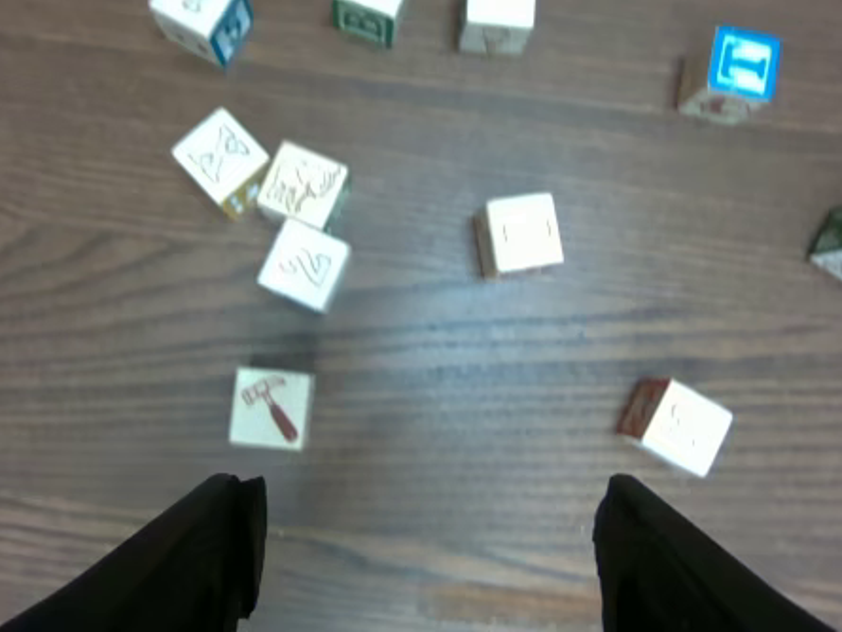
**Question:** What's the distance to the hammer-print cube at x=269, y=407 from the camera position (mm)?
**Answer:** 249 millimetres

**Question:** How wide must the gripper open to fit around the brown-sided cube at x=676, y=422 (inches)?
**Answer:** 1.7 inches

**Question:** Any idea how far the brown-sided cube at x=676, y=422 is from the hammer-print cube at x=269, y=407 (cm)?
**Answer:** 16.9 centimetres

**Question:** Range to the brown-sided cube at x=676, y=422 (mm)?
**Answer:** 257 millimetres

